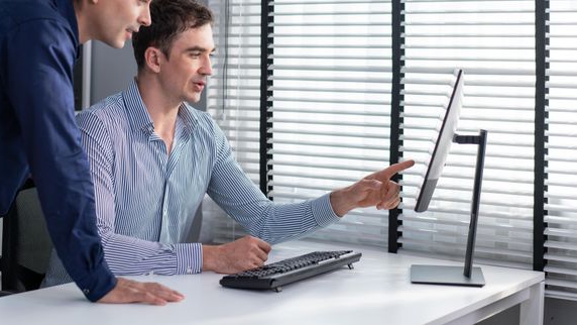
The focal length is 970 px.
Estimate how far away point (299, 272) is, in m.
2.199
